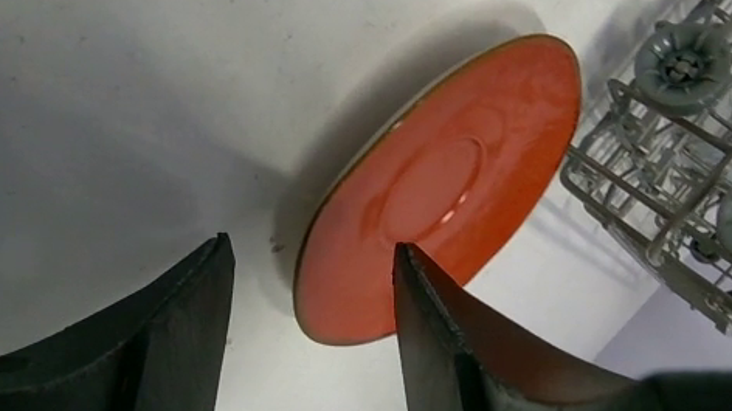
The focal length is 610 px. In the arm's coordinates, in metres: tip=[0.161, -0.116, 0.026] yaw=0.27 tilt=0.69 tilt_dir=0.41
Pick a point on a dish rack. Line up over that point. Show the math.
Dish rack: at (721, 166)
Spot straight below the gripper: (262, 200)
Offset right in the picture ≈ 0.144 m
Offset up in the picture ≈ -0.025 m, after correcting for the viewing angle (in raw pixels, the point is above the landing spot)
Picture right, in the arm's axes = (cos(yaw), sin(yaw)) = (cos(0.27), sin(0.27)) = (0.964, 0.267)
Picture up, in the arm's axes = (-sin(yaw), cos(yaw)) = (-0.267, 0.964)
Move = offset right × picture right + offset up × picture up = 0.144 × (0.964, 0.267) + (-0.025) × (-0.267, 0.964) = (0.145, 0.014) m
New position = tip + move = (0.161, -0.116) + (0.145, 0.014) = (0.306, -0.102) m
Distance to move = √(0.145² + 0.014²) = 0.146 m
Lined up to begin with (within 0.02 m)? 0.146 ≥ 0.02, so no
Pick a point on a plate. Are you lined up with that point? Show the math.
Plate: at (450, 179)
Spot straight below the gripper: (262, 200)
Offset right in the picture ≈ 0.063 m
Offset up in the picture ≈ -0.021 m, after correcting for the viewing angle (in raw pixels, the point is above the landing spot)
Picture right, in the arm's axes = (cos(yaw), sin(yaw)) = (cos(0.27), sin(0.27)) = (0.964, 0.267)
Picture up, in the arm's axes = (-sin(yaw), cos(yaw)) = (-0.267, 0.964)
Move = offset right × picture right + offset up × picture up = 0.063 × (0.964, 0.267) + (-0.021) × (-0.267, 0.964) = (0.066, -0.003) m
New position = tip + move = (0.161, -0.116) + (0.066, -0.003) = (0.227, -0.119) m
Distance to move = √(0.066² + (-0.003)²) = 0.066 m
Lined up (within 0.02 m)? 0.066 ≥ 0.02, so no
